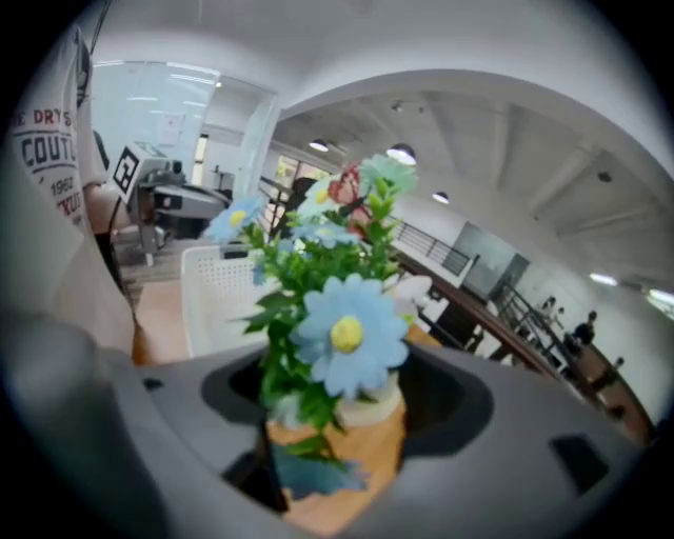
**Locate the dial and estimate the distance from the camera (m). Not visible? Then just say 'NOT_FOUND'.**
NOT_FOUND

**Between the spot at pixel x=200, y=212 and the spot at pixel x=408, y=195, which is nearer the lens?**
the spot at pixel x=200, y=212

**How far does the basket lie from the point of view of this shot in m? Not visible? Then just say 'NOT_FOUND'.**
0.376 m

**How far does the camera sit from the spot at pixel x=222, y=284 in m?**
0.379 m

